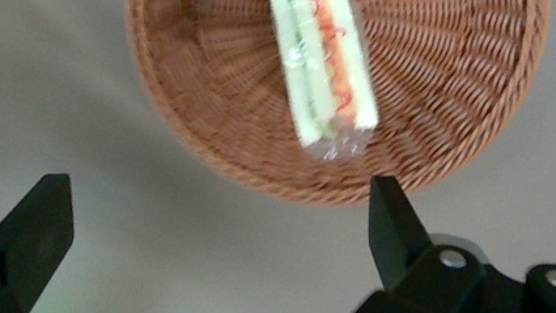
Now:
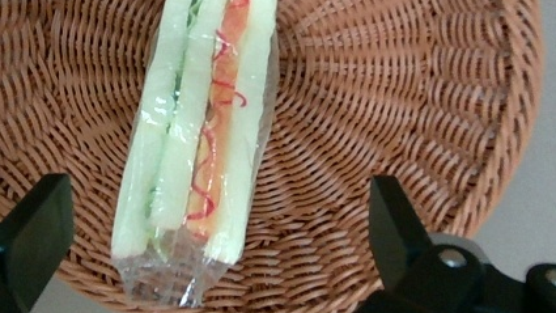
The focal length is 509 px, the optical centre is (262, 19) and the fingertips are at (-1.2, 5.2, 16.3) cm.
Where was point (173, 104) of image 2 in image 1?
[301, 50]
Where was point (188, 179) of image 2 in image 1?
[329, 88]
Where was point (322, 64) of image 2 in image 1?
out of view
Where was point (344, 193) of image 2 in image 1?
[441, 74]
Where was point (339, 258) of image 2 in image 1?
[454, 118]
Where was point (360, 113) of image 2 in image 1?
[428, 14]
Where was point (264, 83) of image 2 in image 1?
[351, 16]
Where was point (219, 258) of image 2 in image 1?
[366, 125]
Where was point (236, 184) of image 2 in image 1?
[358, 80]
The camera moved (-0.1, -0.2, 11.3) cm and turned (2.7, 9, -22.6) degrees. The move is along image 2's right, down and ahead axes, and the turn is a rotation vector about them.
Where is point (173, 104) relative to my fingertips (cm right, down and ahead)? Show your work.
Match in image 1: (301, 50)
Lens distortion: small
Without the rotation = (301, 50) rotated by (-2.7, -9, 22.6) degrees = (203, 71)
Shift in y = 71 - 104 = -33 px
Pixels from centre = 71 - 19 = 52 px
Depth = (focal length * move down - pixels from centre * move ahead) / shift = (509 * (-0.2) - 52 * 11.3) / (-33) = (-101.8 - 587.6) / (-33) = -689.4 / (-33) = 20.9 cm
Right of the camera = (x - centre x) * depth / focal length = (173 - 262) * 20.9 / 509 = -3.7 cm
Down from the camera = (y - centre y) * depth / focal length = (104 - 19) * 20.9 / 509 = 3.5 cm
From the fingertips = (right, down, depth) - fingertips = (-3.7, 3.5, 20.9) - (-1.2, 5.2, 16.3) = (-2.5, -1.7, 4.6) cm
Would closing now pinch that exact spot? no
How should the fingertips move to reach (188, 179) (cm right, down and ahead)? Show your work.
Match in image 1: (329, 88)
Lens distortion: small
Without the rotation = (329, 88) rotated by (-2.7, -9, 22.6) degrees = (214, 117)
Shift in y = 117 - 179 = -62 px
Pixels from centre = 117 - 19 = 98 px
Depth = (focal length * move down - pixels from centre * move ahead) / shift = (509 * (-0.2) - 98 * 11.3) / (-62) = (-101.8 - 1107.4) / (-62) = -1209.2 / (-62) = 19.5 cm
Right of the camera = (x - centre x) * depth / focal length = (188 - 262) * 19.5 / 509 = -2.8 cm
Down from the camera = (y - centre y) * depth / focal length = (179 - 19) * 19.5 / 509 = 6.1 cm
From the fingertips = (right, down, depth) - fingertips = (-2.8, 6.1, 19.5) - (-1.2, 5.2, 16.3) = (-1.6, 0.9, 3.2) cm
Would closing now pinch that exact spot? no
